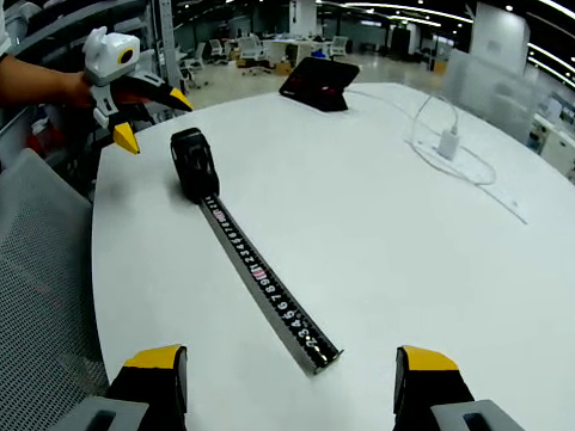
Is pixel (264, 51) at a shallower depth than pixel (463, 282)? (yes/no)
No

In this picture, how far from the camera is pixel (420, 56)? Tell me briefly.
4.259 meters, roughly.

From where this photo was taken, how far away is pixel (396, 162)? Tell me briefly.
I'd say 0.372 meters.

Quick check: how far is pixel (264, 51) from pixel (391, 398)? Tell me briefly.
I get 4.741 meters.

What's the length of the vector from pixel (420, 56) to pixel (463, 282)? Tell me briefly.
It's about 6.097 meters.

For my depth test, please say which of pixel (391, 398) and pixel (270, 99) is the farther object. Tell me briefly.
Probably pixel (270, 99).

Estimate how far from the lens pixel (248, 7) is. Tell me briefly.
It's about 4.356 meters away.

